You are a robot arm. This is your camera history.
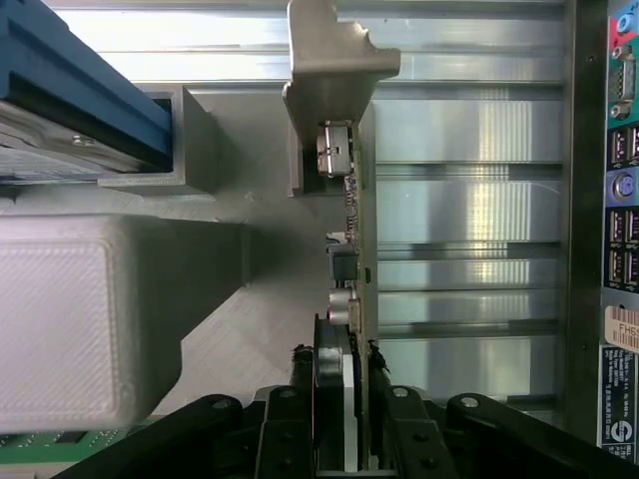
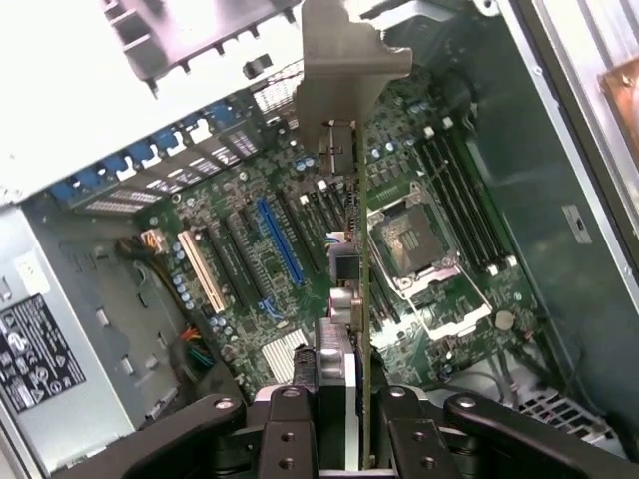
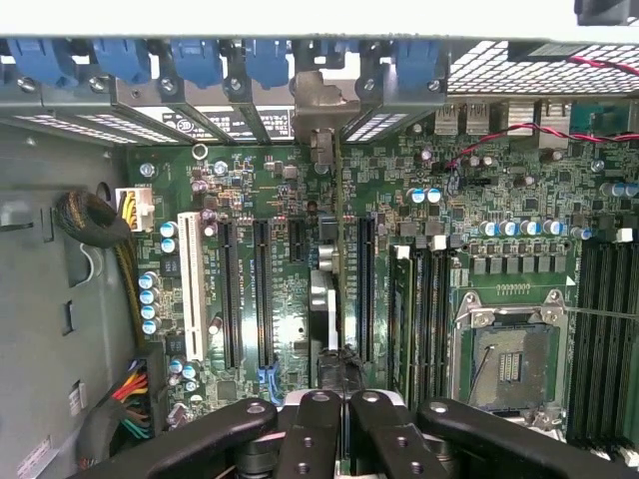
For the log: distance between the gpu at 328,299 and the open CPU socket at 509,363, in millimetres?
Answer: A straight line from the gpu at 328,299 to the open CPU socket at 509,363 would be 154 millimetres long.
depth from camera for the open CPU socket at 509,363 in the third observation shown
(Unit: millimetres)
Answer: The open CPU socket at 509,363 in the third observation shown is at a depth of 253 millimetres.
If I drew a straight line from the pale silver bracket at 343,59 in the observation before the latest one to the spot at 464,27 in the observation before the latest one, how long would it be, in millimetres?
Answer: The direct distance between the pale silver bracket at 343,59 in the observation before the latest one and the spot at 464,27 in the observation before the latest one works out to 230 millimetres.
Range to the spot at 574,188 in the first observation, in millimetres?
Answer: The spot at 574,188 in the first observation lies at roughly 180 millimetres from the camera.
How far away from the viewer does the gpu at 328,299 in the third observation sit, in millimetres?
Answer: The gpu at 328,299 in the third observation is at a depth of 171 millimetres.
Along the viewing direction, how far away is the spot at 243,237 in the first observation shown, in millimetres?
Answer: Judging by eye, the spot at 243,237 in the first observation shown is 188 millimetres from the camera.
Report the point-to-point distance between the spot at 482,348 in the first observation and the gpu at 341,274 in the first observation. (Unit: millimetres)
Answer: Measured point to point, the spot at 482,348 in the first observation and the gpu at 341,274 in the first observation are 114 millimetres apart.
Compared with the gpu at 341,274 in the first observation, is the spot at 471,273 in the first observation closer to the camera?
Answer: No
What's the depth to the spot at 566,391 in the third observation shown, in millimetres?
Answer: The spot at 566,391 in the third observation shown appears at a camera distance of 258 millimetres.
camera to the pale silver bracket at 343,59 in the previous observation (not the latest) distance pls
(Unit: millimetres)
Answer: The picture puts the pale silver bracket at 343,59 in the previous observation (not the latest) at a depth of 95 millimetres.
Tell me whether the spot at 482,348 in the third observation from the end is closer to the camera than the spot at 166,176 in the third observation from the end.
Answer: No
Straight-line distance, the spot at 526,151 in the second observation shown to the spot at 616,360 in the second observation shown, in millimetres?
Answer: A string stretched from the spot at 526,151 in the second observation shown to the spot at 616,360 in the second observation shown would measure 178 millimetres.
